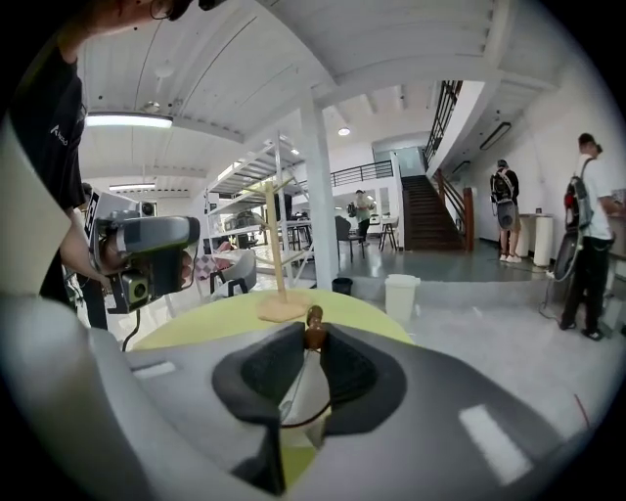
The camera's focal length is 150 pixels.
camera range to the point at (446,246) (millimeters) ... 2823
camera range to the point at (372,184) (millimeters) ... 6784
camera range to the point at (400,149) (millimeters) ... 6380
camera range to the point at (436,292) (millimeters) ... 1384
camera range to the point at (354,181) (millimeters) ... 7219
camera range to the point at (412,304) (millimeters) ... 1283
